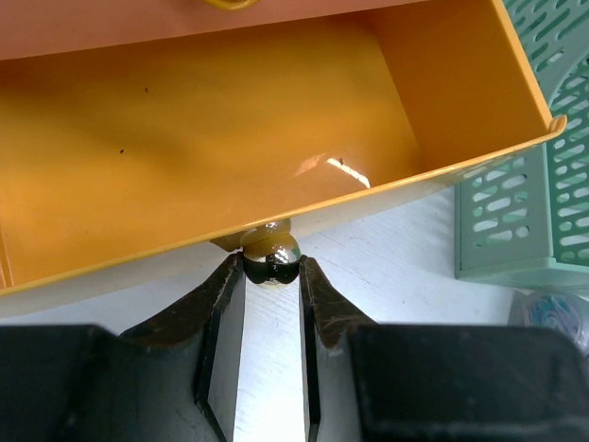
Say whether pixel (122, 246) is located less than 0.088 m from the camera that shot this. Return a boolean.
false
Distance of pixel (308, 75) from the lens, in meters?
0.193
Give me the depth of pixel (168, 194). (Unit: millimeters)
171
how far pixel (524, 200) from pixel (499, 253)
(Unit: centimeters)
3.9
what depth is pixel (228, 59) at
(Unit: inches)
7.3
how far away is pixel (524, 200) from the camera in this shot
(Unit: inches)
9.6
